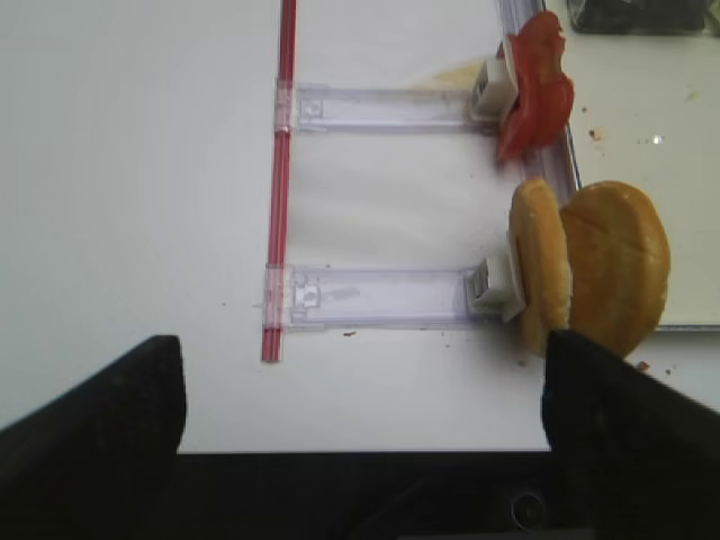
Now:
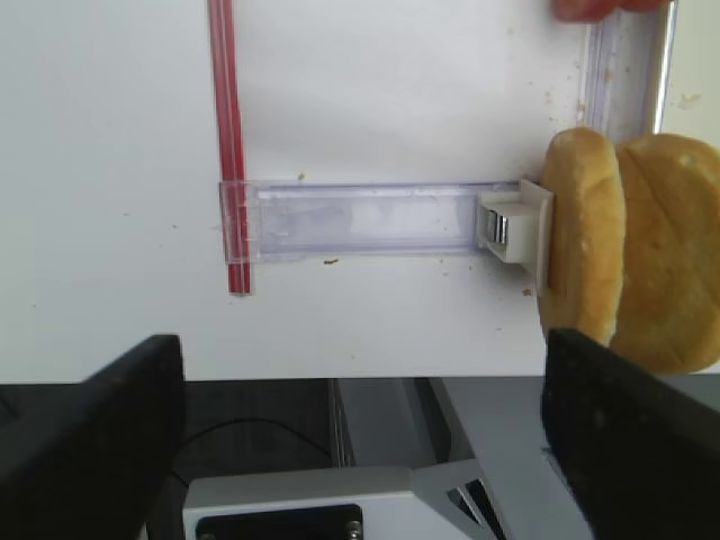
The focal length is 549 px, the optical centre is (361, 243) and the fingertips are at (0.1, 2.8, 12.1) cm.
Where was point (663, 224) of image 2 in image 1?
[594, 232]
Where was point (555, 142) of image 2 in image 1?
[512, 197]
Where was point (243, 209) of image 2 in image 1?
[281, 284]
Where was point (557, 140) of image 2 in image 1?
[513, 194]
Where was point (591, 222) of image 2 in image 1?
[539, 215]
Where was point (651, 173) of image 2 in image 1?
[578, 209]
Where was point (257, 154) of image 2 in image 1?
[296, 250]
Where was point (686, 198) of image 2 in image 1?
[603, 205]
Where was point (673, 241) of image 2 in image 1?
[602, 236]
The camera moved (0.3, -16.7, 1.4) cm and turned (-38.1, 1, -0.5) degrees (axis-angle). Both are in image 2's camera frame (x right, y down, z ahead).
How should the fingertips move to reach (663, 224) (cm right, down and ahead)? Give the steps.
Match in image 1: (594, 232)
Lens distortion: small
Corrected for the turn = (594, 232) rotated by (38.1, -1, 0.5) degrees = (650, -200)
Disparity in y = -200 - 224 = -424 px
Pixels from centre = -200 - 243 = -443 px
Depth = (focal length * move down - pixels from centre * move ahead) / disparity = (549 * (-16.7) - (-443) * 1.4) / (-424) = (-9168.3 - (-620.2)) / (-424) = -8548.1 / (-424) = 20.2 cm
Right of the camera = (x - centre x) * depth / focal length = (663 - 361) * 20.2 / 549 = 11.1 cm
Down from the camera = (y - centre y) * depth / focal length = (224 - 243) * 20.2 / 549 = -0.7 cm
From the fingertips = (right, down, depth) - fingertips = (11.1, -0.7, 20.2) - (0.1, 2.8, 12.1) = (11.0, -3.5, 8.1) cm
Is that point where the fingertips would close? no
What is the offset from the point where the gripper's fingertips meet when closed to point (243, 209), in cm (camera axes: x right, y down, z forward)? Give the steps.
Match in image 1: (281, 284)
Lens distortion: small
Corrected for the turn = (281, 284) rotated by (38.1, -1, 0.5) degrees = (255, -126)
Disparity in y = -126 - 209 = -335 px
Pixels from centre = -126 - 243 = -369 px
Depth = (focal length * move down - pixels from centre * move ahead) / disparity = (549 * (-16.7) - (-369) * 1.4) / (-335) = (-9168.3 - (-516.6)) / (-335) = -8651.7 / (-335) = 25.8 cm
Right of the camera = (x - centre x) * depth / focal length = (243 - 361) * 25.8 / 549 = -5.5 cm
Down from the camera = (y - centre y) * depth / focal length = (209 - 243) * 25.8 / 549 = -1.6 cm
From the fingertips = (right, down, depth) - fingertips = (-5.5, -1.6, 25.8) - (0.1, 2.8, 12.1) = (-5.6, -4.4, 13.7) cm
Is that point where the fingertips would close? no
